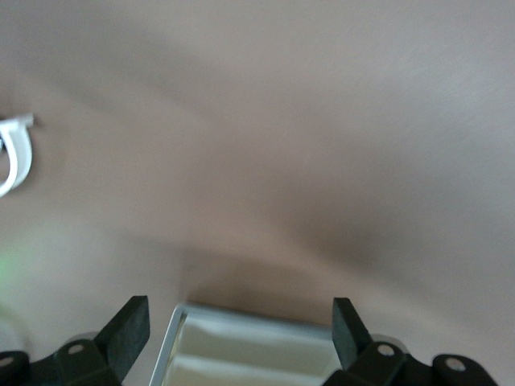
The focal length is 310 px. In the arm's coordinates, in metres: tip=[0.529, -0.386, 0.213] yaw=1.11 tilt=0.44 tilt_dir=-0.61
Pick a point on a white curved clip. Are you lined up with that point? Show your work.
White curved clip: at (14, 138)
Going straight down, the gripper lands at: (262, 155)
Offset right in the picture ~ -0.274 m
Offset up in the picture ~ 0.025 m
Picture right, in the arm's axes = (cos(yaw), sin(yaw)) = (cos(1.11), sin(1.11)) = (0.445, 0.896)
Picture up, in the arm's axes = (-sin(yaw), cos(yaw)) = (-0.896, 0.445)
Move = offset right * picture right + offset up * picture up = -0.274 * (0.445, 0.896) + 0.025 * (-0.896, 0.445) = (-0.144, -0.234) m
New position = tip + move = (0.529, -0.386) + (-0.144, -0.234) = (0.385, -0.620) m
Distance to move = sqrt((-0.144)**2 + (-0.234)**2) = 0.275 m
Lined up (within 0.02 m)? 0.275 >= 0.02, so no
